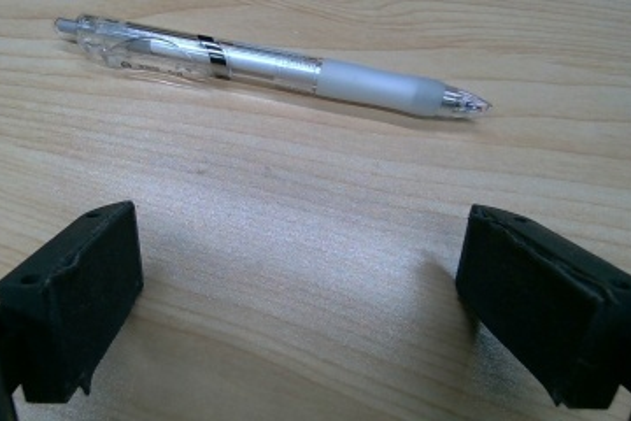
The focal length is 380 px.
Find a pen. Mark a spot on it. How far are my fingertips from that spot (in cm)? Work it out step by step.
Where the fingertips would meet: at (297, 232), depth ≈ 11.2 cm
Pen: at (130, 46), depth ≈ 12.8 cm
Forward = object depth − fingertip depth = 12.8 − 11.2 = 1.6 cm
Right of the fingertips ≈ -5.5 cm
Down from the fingertips ≈ -6.2 cm
Distance = √(forward² + right² + down²) = √(1.6² + (-5.5)² + (-6.2)²) = 8.4 cm
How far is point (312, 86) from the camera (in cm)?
12.3
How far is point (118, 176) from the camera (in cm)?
11.5
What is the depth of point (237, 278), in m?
0.10
